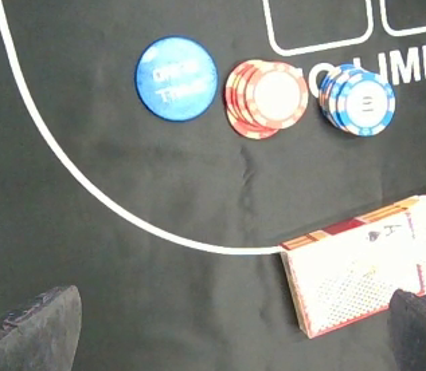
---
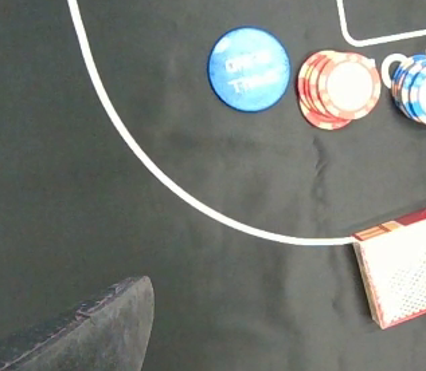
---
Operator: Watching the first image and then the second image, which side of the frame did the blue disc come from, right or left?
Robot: left
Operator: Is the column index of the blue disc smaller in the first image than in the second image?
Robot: yes
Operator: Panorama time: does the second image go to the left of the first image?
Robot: yes
